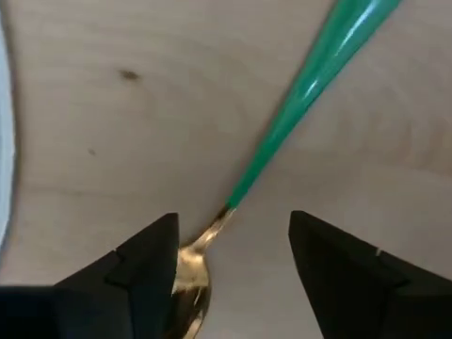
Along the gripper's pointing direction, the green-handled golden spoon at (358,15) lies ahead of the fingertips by 0.6 inches.
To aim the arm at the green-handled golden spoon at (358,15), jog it 1.6 inches to the right and 2.7 inches up.
